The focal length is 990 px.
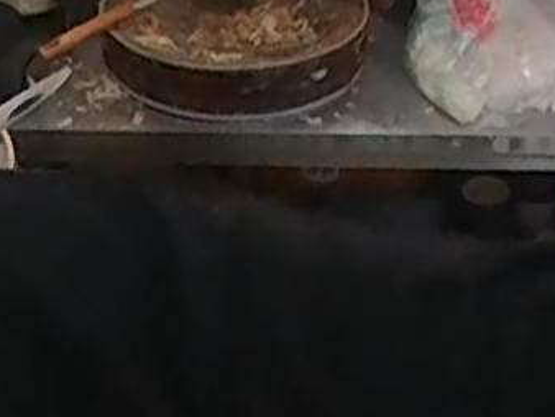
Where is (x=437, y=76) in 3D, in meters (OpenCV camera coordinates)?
(0.211, -0.174, 1.305)

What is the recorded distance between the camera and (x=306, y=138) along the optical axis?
1.30 m

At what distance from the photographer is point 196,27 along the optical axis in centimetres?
141.5

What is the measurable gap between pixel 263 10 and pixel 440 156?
0.34 m

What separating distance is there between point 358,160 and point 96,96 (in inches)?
14.10

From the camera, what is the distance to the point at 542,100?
129.5 centimetres

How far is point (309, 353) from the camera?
28.6 cm

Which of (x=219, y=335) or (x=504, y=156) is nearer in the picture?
(x=219, y=335)

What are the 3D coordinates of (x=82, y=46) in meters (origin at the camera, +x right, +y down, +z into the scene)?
(-0.256, -0.212, 1.336)

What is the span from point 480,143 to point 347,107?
179 mm

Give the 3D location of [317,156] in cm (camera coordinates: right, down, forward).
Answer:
(5.4, -6.9, 134.0)

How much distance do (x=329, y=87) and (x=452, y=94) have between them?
16.2 centimetres

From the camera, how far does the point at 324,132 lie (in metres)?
1.29

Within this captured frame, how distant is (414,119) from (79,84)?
0.45 m

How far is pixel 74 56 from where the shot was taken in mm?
1344

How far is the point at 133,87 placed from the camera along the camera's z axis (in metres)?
1.31

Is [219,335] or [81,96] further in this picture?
[81,96]

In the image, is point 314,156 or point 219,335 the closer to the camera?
point 219,335

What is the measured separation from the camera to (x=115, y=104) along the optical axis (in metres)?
1.32

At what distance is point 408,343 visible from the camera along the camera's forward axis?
27.3 centimetres

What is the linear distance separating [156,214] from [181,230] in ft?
0.04
